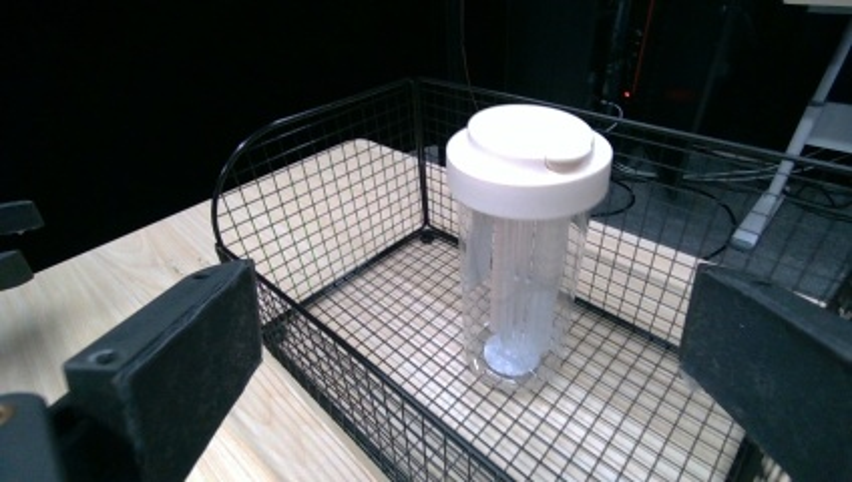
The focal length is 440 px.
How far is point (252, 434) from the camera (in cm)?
29.5
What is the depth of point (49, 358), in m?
0.362
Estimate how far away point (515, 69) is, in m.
1.573
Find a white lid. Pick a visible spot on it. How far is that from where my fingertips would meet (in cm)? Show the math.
Where the fingertips would meet: pixel (460, 266), depth ≈ 11.2 cm
White lid: pixel (527, 155), depth ≈ 19.8 cm
Ahead = object depth - fingertip depth = 19.8 - 11.2 = 8.6 cm
Right of the fingertips ≈ 3.7 cm
Down from the fingertips ≈ -4.5 cm
Distance = √(ahead² + right² + down²) = √(8.6² + 3.7² + (-4.5)²) = 10.4 cm
